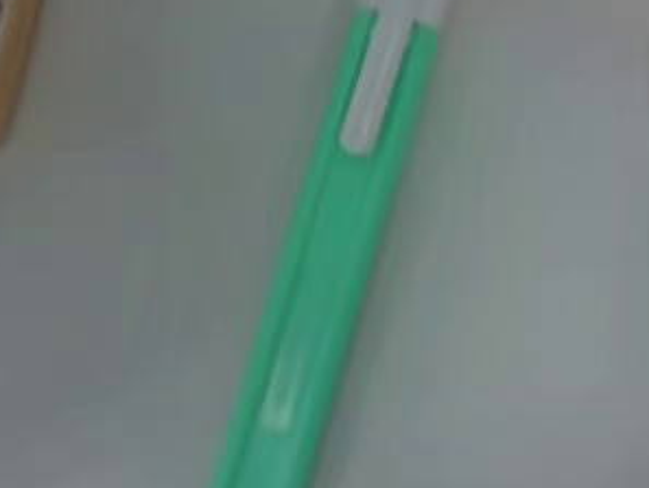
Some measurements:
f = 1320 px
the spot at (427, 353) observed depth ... 22.2 cm
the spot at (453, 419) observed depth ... 22.0 cm
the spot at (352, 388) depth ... 22.2 cm
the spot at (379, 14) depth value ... 22.3 cm
